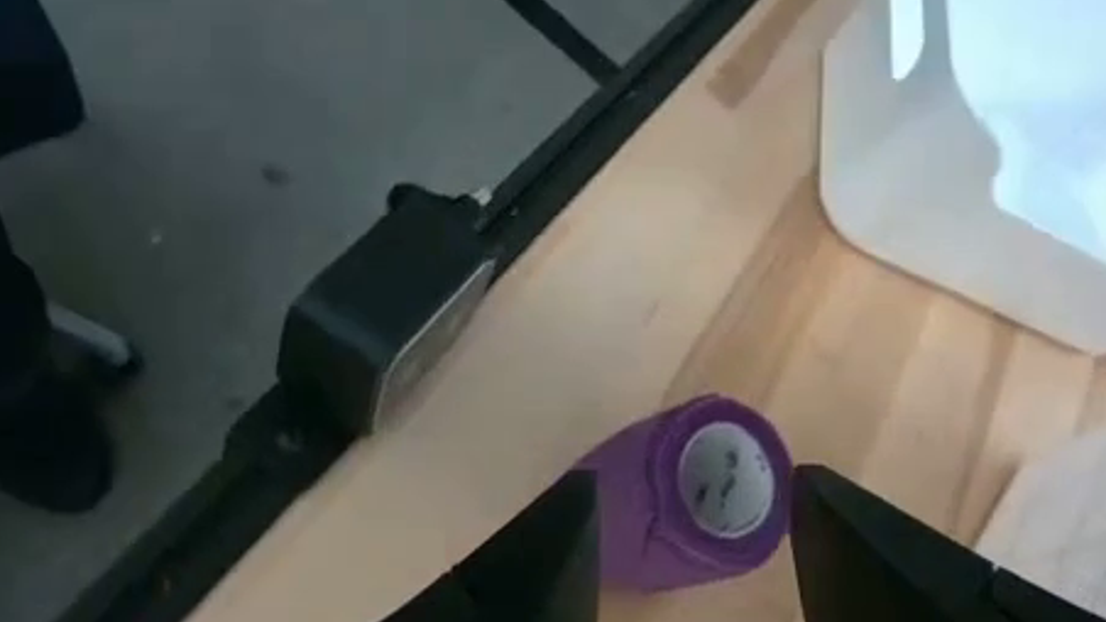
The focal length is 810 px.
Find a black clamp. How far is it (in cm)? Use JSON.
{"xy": [387, 309], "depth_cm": 17.3}
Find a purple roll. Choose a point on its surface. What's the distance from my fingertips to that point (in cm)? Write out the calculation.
Where the fingertips would meet: pixel (716, 516), depth: about 10.9 cm
Purple roll: pixel (691, 493), depth: about 19.4 cm
Ahead = object depth - fingertip depth = 19.4 - 10.9 = 8.5 cm
Right of the fingertips: about 0.2 cm
Down from the fingertips: about 0.9 cm
Straight-line distance = sqrt(ahead^2 + right^2 + down^2) = sqrt(8.5^2 + 0.2^2 + 0.9^2) = 8.5 cm
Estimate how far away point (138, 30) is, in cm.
104.8
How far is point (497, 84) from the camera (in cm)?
128.7
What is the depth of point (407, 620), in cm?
6.6
